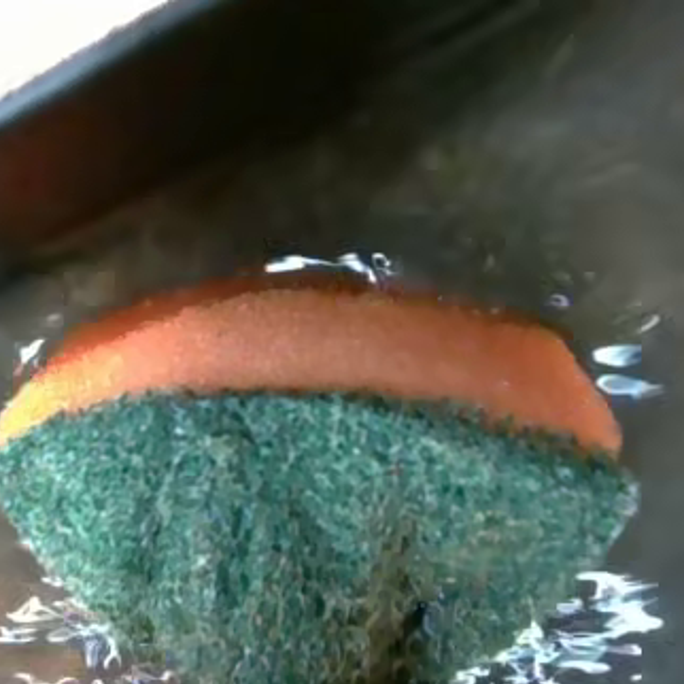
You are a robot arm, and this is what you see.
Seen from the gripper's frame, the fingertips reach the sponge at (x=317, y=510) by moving 0.00 metres to the right, 0.03 metres up and 0.02 metres back.
